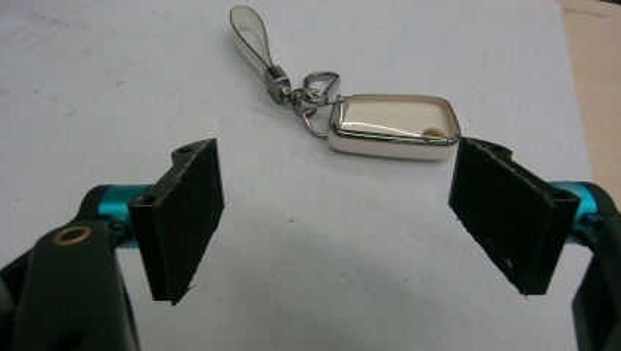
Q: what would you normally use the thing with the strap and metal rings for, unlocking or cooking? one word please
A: unlocking
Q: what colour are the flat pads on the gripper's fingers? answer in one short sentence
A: the gripper pads are black.
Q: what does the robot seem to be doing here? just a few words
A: reaching to grasp an item
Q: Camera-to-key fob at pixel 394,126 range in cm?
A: 16.5
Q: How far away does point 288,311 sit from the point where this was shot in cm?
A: 12.0
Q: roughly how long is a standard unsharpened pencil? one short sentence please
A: a standard unsharpened pencil is about 19 cm long.
